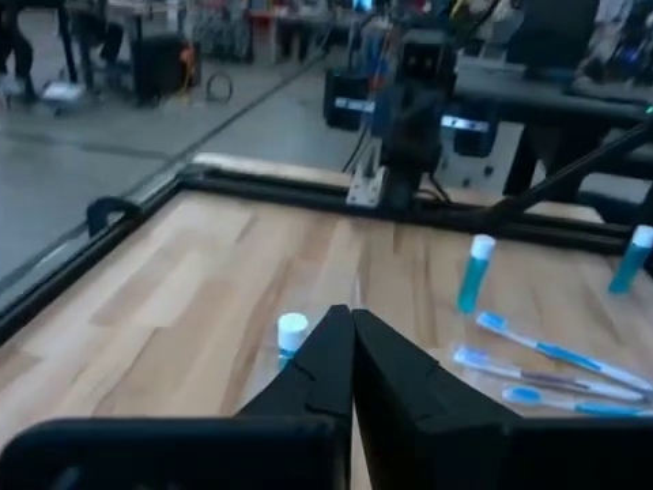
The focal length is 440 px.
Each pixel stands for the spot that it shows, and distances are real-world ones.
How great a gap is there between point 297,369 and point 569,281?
740 mm

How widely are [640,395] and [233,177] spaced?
76.2 centimetres

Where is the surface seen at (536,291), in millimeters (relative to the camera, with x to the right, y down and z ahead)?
(312, 70, 664)

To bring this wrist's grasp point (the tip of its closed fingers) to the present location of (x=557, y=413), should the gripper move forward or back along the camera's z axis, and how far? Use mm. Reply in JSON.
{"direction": "forward", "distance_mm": 332}

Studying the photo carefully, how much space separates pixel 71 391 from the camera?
42.3 cm

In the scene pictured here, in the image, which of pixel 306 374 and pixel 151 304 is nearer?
pixel 306 374

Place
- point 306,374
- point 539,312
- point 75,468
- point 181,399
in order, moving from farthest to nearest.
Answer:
point 539,312
point 181,399
point 306,374
point 75,468

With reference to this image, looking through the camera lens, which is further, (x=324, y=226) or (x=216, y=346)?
(x=324, y=226)

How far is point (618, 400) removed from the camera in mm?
465

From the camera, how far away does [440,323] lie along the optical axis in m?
0.572

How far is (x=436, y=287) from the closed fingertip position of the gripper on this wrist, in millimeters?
569

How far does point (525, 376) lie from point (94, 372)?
464 mm

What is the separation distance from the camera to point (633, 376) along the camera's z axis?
50.0 centimetres

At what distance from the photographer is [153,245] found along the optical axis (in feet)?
2.343

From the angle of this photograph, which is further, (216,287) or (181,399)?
(216,287)

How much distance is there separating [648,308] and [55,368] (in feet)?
2.533

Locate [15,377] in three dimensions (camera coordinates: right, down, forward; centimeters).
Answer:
(-31.9, 13.6, 43.4)

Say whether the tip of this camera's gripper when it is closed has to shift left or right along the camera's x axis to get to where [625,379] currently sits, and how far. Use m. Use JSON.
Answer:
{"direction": "right", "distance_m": 0.324}

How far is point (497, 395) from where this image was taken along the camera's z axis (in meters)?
0.459

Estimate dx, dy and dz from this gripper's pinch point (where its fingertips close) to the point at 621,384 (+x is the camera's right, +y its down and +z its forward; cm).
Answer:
(31.6, 13.3, 38.0)

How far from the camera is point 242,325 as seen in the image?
54.2cm

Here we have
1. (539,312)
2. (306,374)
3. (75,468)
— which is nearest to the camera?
(75,468)

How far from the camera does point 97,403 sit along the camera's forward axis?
1.354 ft

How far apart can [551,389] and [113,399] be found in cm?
45.0

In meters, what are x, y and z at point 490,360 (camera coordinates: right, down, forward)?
(0.188, 0.132, 0.511)

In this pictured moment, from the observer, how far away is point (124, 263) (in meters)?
0.657

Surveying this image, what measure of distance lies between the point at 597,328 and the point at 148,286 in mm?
605
